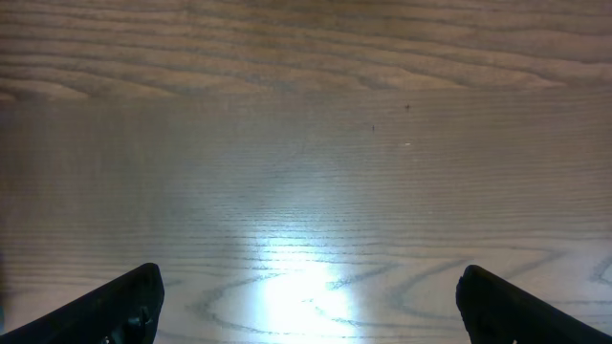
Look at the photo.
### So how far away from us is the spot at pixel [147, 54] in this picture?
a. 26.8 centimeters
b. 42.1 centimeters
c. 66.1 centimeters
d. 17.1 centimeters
a. 26.8 centimeters

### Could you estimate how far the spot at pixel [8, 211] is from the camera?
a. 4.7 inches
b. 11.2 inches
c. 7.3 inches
b. 11.2 inches

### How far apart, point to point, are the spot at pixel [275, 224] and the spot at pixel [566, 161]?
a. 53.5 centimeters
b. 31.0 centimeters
b. 31.0 centimeters

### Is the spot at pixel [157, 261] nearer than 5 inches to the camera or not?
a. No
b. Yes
a. No

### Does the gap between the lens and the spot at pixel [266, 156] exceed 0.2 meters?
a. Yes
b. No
a. Yes

